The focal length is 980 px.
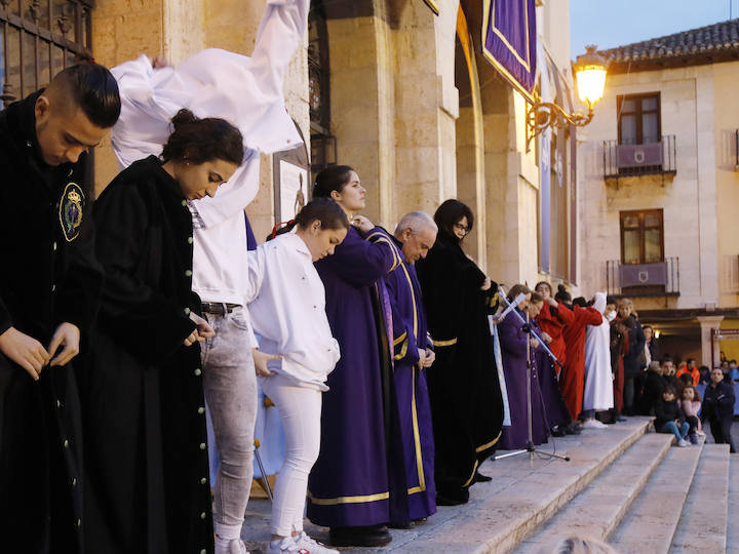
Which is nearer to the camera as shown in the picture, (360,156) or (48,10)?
(48,10)

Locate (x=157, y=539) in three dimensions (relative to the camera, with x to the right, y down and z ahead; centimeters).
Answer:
(-69, 85, 317)

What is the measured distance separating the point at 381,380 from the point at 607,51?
33355 millimetres

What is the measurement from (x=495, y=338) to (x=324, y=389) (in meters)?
5.40

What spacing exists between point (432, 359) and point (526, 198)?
12.4 metres

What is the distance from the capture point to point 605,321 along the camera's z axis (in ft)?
48.2

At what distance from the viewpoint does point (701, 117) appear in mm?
34588

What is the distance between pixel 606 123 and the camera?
116ft

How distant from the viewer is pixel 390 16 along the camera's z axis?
40.6 ft

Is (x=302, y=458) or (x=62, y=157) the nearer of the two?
(x=62, y=157)

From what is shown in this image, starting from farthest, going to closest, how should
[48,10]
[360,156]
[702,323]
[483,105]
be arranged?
[702,323], [483,105], [360,156], [48,10]

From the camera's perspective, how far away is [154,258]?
3.36 m

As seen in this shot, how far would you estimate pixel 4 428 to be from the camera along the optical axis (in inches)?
106

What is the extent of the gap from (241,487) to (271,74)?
66.0 inches

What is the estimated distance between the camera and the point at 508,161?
56.0 ft

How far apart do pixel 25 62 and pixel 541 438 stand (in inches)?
261

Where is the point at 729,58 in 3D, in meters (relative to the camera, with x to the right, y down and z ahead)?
(12.49, -7.58, 34.48)

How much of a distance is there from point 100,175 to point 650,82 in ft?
104

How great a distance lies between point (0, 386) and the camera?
2.70 metres

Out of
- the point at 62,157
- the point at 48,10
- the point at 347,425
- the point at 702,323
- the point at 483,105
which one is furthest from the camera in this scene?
the point at 702,323

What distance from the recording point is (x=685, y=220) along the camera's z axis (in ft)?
113

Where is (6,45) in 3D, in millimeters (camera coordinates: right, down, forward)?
(-2212, -1411, 5951)

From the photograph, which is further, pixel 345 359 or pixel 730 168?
pixel 730 168
